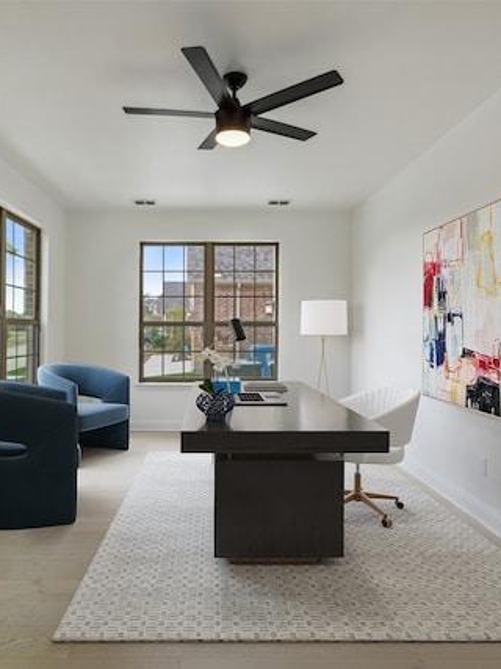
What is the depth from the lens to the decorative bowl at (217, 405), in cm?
242.8
